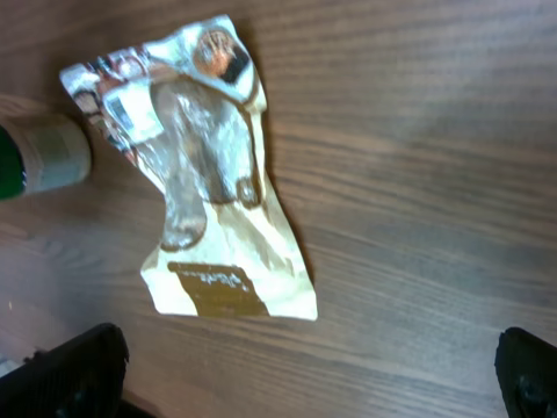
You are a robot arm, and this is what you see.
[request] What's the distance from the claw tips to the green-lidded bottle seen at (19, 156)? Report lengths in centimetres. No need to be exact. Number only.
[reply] 32
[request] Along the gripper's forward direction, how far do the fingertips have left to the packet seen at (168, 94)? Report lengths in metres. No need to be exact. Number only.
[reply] 0.19
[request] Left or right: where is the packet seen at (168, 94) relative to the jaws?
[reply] left
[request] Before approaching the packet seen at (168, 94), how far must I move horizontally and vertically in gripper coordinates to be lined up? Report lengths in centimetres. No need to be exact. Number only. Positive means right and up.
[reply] -10, 4
